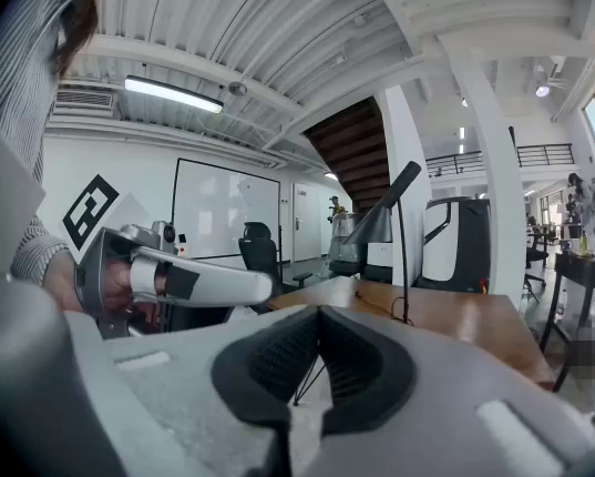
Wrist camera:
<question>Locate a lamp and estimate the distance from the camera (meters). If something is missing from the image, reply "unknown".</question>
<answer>(x=383, y=214), 0.4 m</answer>
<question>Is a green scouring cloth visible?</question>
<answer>No.</answer>
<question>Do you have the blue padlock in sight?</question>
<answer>No.</answer>
